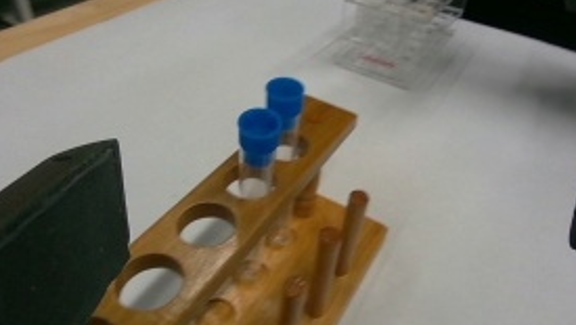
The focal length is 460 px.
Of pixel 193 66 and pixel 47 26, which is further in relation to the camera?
pixel 47 26

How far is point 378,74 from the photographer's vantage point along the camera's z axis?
0.437m

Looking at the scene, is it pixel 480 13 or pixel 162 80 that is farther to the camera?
pixel 480 13

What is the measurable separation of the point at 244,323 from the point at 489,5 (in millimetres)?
923

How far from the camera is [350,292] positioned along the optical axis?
0.244m

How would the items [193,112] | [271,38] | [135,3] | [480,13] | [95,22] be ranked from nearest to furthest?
[193,112], [271,38], [95,22], [135,3], [480,13]

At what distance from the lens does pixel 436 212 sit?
1.017 feet

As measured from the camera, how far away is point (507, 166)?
352 mm

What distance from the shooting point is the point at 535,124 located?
1.304 feet

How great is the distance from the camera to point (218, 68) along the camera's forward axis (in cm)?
43.5

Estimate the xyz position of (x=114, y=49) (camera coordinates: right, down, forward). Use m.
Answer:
(-0.171, -0.112, 0.450)

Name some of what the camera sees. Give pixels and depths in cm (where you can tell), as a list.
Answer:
- wooden rack (262, 256)
- blue-capped tubes (269, 124): 17.4 cm
- clear rack (407, 30)

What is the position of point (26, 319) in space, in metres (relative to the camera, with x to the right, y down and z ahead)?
(-0.036, 0.021, 0.064)

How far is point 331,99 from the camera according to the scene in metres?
0.408

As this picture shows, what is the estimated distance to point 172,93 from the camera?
1.311 feet

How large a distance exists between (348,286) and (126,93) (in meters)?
0.260

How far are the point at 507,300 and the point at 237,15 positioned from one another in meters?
0.412

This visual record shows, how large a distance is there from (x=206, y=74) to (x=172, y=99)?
0.049m
